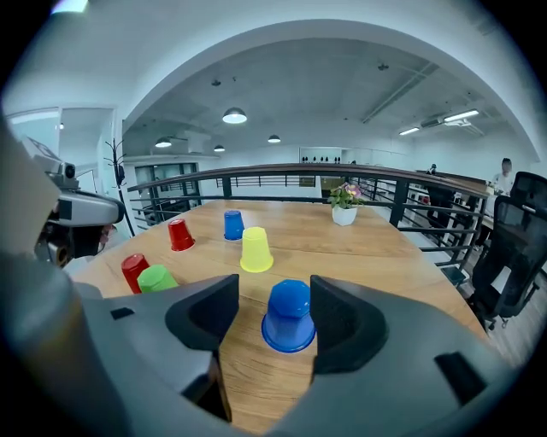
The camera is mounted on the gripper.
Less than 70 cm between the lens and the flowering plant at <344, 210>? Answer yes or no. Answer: Yes.
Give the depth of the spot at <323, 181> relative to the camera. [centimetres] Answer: 543.5 cm.
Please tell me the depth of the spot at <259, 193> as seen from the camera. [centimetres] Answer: 624.1 cm.
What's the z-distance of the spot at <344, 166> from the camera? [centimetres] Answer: 69.3 cm.
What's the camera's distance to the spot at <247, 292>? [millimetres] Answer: 203 mm.
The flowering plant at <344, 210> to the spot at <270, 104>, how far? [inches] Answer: 188.8 in.
